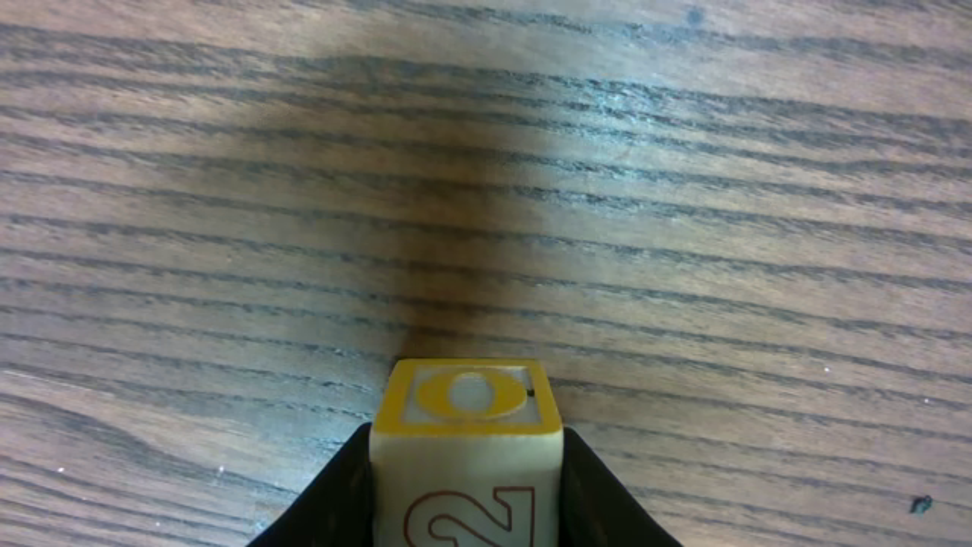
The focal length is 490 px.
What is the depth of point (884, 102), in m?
0.09
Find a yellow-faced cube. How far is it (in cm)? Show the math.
Location: (467, 430)
Edges: (369, 452), (562, 452)
Size in pixels = 562 − 369 = 193 px
Physical size ≈ 2.9 cm
Depth = focal length × physical size / size in pixels = 490 × 2.9 / 193 = 7.4 cm
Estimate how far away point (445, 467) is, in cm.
7.5
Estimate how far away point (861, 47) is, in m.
0.09
